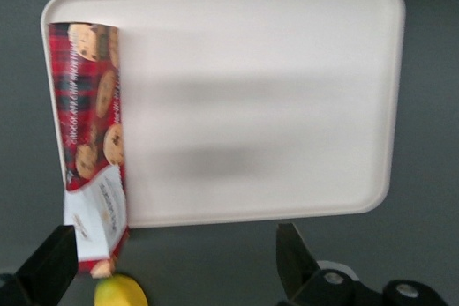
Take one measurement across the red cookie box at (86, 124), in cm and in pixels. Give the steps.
True size ≈ 22.0 cm
Edges: (82, 22), (94, 269)
Apparent size = sqrt((94 - 82)^2 + (269 - 22)^2) = 247 px
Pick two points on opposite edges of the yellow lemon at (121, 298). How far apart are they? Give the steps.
True size ≈ 6.4 cm
Edges: (94, 298), (146, 298)
Apparent size = 146 - 94 = 52 px
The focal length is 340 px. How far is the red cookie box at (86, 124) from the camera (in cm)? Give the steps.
Depth = focal length * true size / apparent size = 340 * 22.0 / 247 = 30.3 cm
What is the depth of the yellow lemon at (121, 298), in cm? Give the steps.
Depth = focal length * true size / apparent size = 340 * 6.4 / 52 = 41.8 cm
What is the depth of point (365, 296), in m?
0.101
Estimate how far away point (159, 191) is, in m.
0.401
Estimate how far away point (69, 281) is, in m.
0.139
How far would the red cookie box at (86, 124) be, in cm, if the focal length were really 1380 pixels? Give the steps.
Depth = focal length * true size / apparent size = 1380 * 22.0 / 247 = 122.9 cm
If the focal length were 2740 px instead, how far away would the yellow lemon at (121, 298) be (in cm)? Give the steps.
Depth = focal length * true size / apparent size = 2740 * 6.4 / 52 = 337.2 cm
